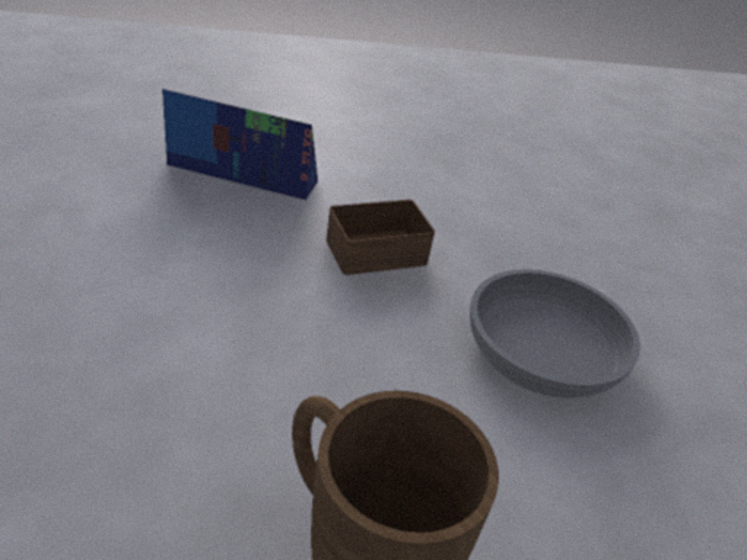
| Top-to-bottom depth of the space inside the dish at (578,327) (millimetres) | 20 |
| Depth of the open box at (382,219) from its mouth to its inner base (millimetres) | 31 |
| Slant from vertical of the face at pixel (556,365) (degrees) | 90 |
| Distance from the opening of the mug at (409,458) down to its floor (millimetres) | 93 |
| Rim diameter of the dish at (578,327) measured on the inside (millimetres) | 111 |
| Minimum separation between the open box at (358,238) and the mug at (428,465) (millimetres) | 196 |
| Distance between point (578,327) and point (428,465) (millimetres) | 228 |
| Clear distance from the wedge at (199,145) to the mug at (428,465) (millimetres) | 297 |
